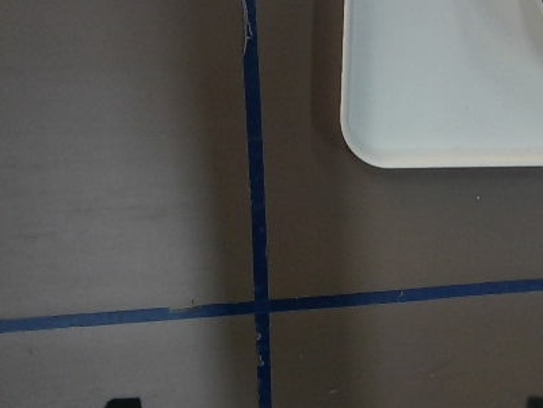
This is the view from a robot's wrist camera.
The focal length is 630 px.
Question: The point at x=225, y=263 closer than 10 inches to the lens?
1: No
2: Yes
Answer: 1

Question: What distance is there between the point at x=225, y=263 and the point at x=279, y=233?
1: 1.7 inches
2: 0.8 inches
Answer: 1

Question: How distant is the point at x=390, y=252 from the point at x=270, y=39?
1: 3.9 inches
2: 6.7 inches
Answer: 2

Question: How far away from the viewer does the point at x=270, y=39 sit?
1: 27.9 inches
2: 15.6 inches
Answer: 2

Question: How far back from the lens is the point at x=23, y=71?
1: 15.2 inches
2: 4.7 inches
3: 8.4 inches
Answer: 1

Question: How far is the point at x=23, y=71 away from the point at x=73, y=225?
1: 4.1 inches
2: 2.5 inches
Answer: 1

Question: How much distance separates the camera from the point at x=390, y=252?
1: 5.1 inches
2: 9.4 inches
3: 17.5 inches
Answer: 3

